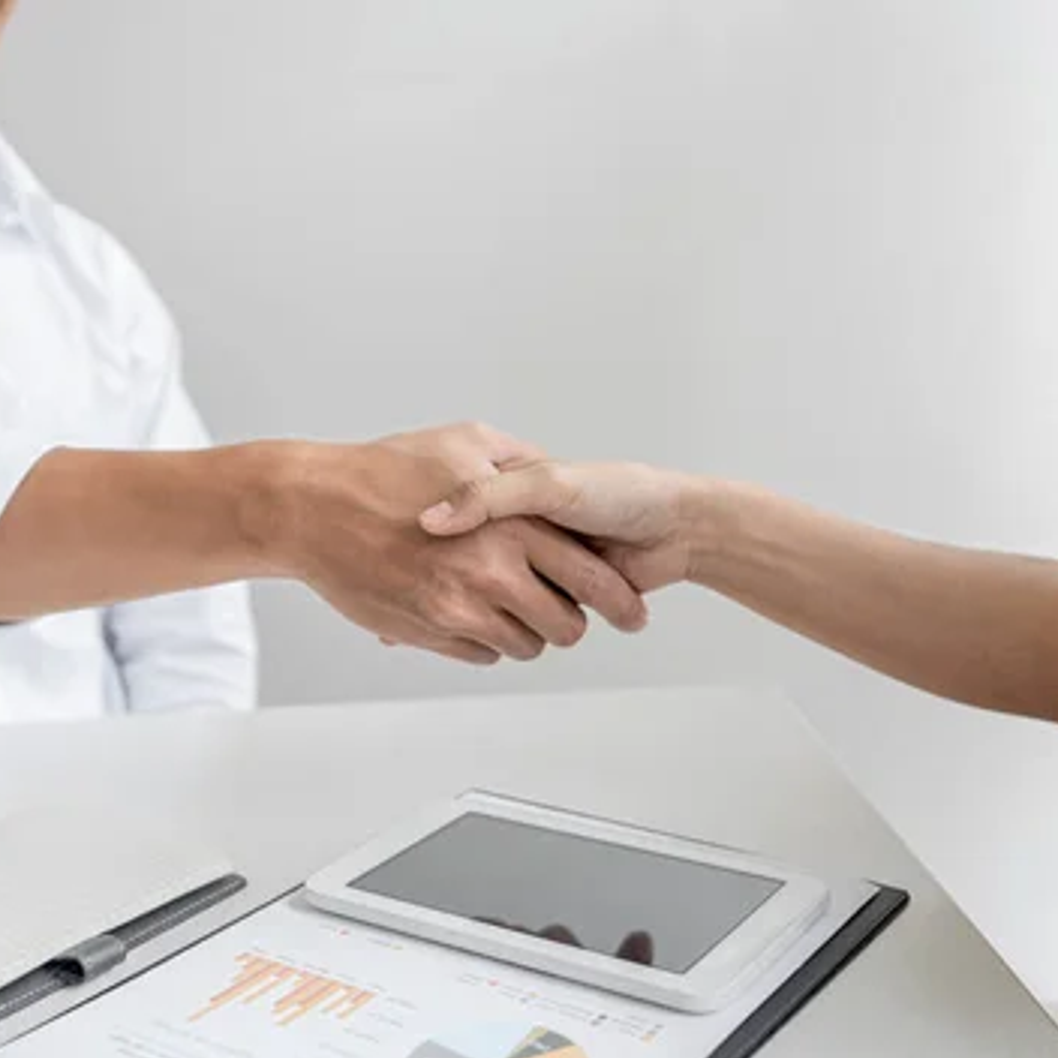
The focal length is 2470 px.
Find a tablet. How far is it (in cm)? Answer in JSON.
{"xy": [578, 900], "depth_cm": 98.0}
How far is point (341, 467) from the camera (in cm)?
116.9
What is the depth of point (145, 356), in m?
1.55
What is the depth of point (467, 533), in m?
1.19
